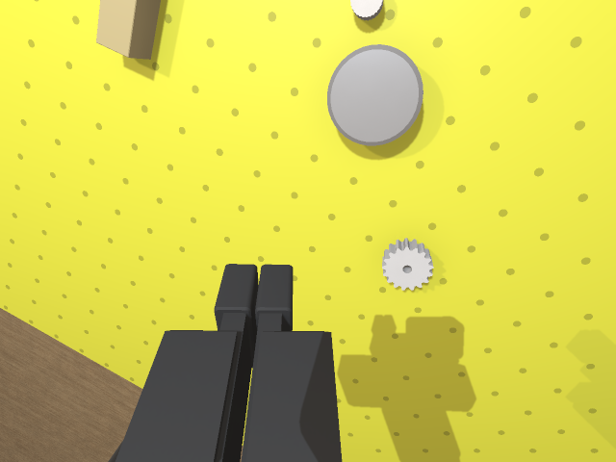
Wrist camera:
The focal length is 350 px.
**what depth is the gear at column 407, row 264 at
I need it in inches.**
14.9 in.

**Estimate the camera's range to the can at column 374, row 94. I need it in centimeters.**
Close to 30.9 cm.

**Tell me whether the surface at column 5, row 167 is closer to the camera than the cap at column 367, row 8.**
No.

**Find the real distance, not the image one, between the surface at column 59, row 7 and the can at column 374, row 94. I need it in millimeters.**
~353 mm

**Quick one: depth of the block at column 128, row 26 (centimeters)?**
About 33.1 cm from the camera.

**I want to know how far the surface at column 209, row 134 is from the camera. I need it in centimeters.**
Depth: 39.5 cm.

